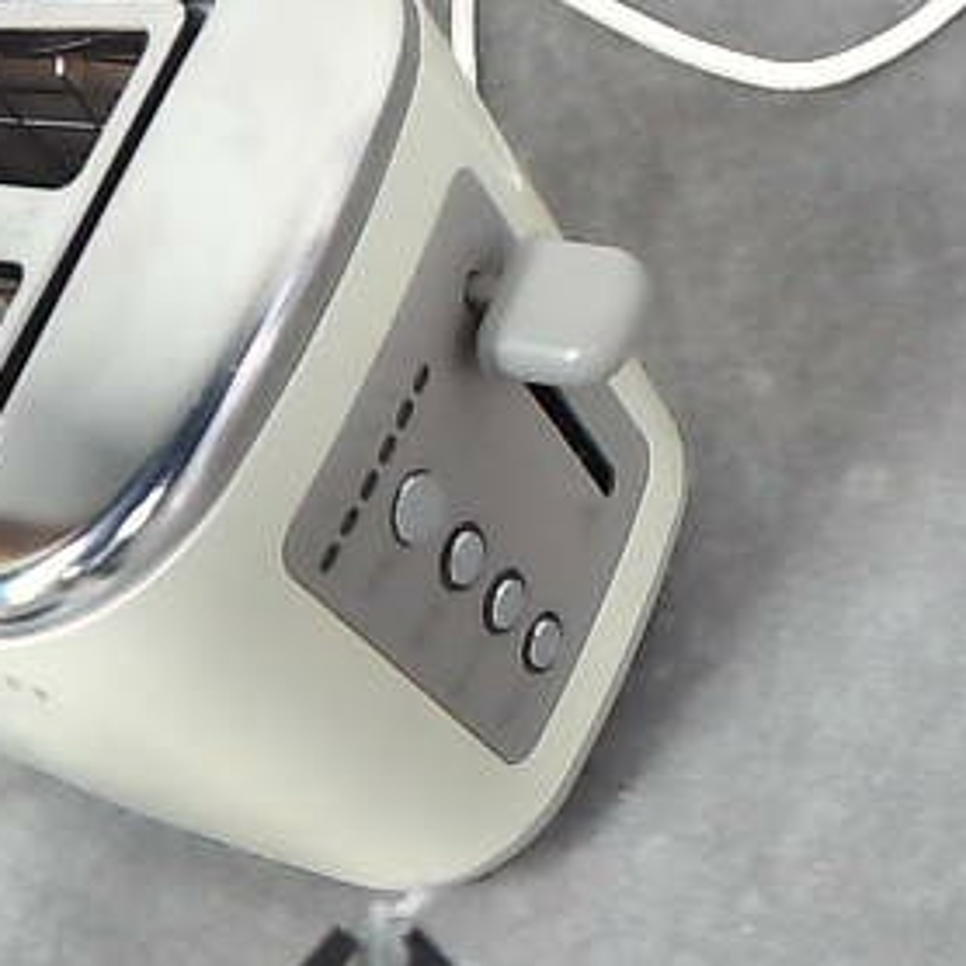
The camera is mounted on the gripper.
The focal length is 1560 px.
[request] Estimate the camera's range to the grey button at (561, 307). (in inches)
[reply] Roughly 11.3 in from the viewpoint.
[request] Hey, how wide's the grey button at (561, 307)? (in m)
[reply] 0.029 m or so.
